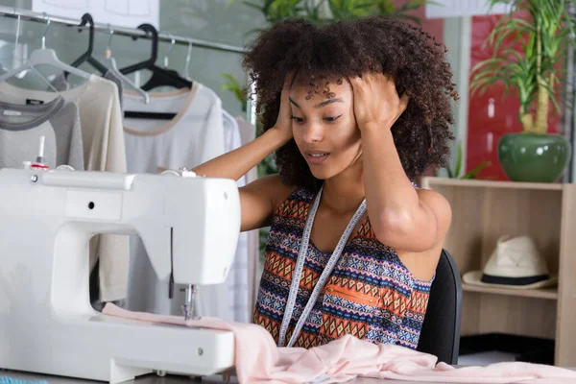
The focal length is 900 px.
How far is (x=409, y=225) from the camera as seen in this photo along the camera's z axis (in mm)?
1732

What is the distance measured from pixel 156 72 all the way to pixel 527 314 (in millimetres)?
1870

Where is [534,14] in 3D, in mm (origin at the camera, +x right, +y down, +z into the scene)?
(954, -686, 3490)

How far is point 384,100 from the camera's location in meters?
1.89

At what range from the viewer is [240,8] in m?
4.19

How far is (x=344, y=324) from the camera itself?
1.80 meters

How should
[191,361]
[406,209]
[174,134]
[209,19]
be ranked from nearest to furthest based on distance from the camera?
[191,361] → [406,209] → [174,134] → [209,19]

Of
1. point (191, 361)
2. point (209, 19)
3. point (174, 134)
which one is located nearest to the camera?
point (191, 361)

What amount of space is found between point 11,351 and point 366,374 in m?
0.62

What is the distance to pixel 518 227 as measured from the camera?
3.77m

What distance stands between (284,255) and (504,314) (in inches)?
83.3

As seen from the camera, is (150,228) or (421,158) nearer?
(150,228)

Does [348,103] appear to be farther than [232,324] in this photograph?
Yes

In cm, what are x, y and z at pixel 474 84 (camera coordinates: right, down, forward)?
(82, -47, 396)

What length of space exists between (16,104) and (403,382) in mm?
1552

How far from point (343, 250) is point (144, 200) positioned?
1.84 ft

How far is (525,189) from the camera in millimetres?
3748

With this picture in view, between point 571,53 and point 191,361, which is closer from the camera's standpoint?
point 191,361

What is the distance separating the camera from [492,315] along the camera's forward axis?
3.87 metres

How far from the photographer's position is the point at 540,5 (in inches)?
135

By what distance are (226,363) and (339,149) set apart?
0.61 m

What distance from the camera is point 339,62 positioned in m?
1.81

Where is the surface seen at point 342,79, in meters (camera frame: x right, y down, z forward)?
(0.11, -0.23, 1.82)
